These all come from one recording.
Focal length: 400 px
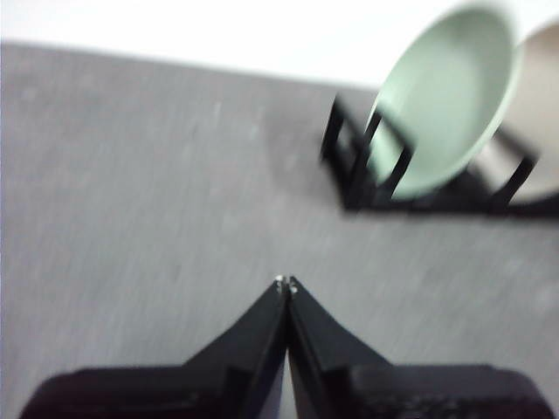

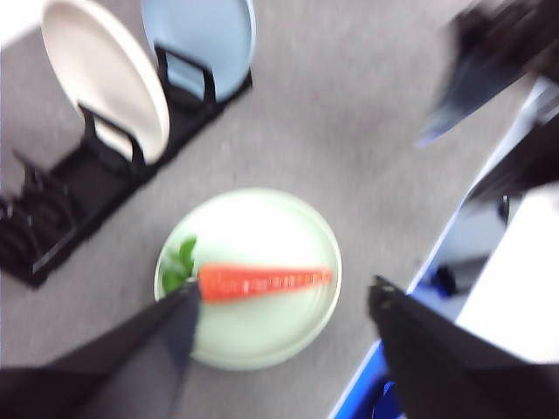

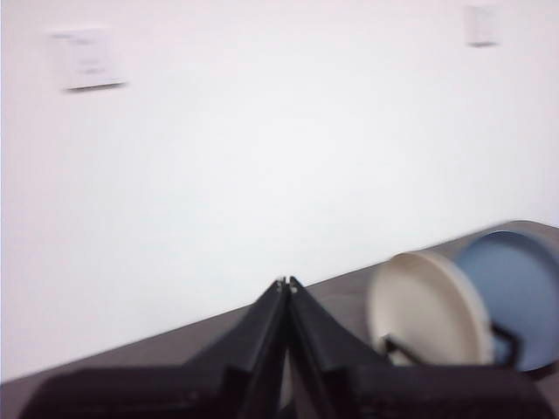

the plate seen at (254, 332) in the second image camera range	412 mm.
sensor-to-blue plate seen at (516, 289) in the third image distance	574 mm.
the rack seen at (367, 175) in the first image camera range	405 mm.
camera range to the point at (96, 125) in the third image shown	672 mm.
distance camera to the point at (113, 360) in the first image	244 mm.
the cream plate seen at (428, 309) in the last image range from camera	529 mm.
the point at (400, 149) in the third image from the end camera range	427 mm.
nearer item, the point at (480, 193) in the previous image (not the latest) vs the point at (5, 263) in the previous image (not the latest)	The point at (480, 193) in the previous image (not the latest).
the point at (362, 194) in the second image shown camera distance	489 mm.
